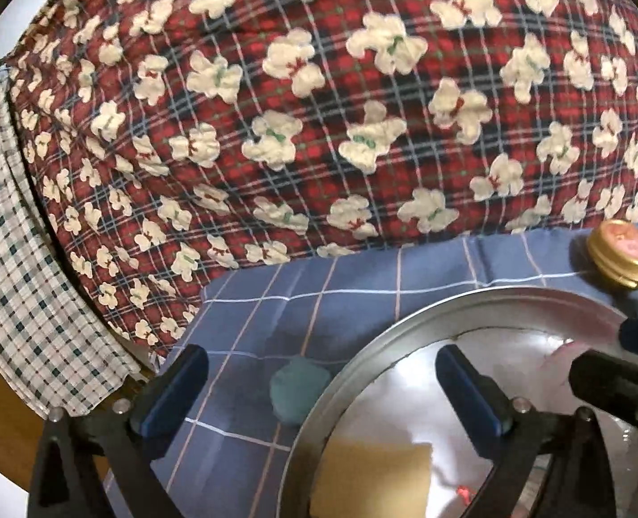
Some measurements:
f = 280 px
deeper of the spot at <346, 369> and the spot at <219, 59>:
spot at <219, 59>
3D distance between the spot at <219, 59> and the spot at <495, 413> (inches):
14.1
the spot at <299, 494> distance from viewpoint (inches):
4.2
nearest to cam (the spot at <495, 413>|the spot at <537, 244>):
spot at <495, 413>
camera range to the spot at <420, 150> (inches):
10.4
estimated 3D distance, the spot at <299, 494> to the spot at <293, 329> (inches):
7.5
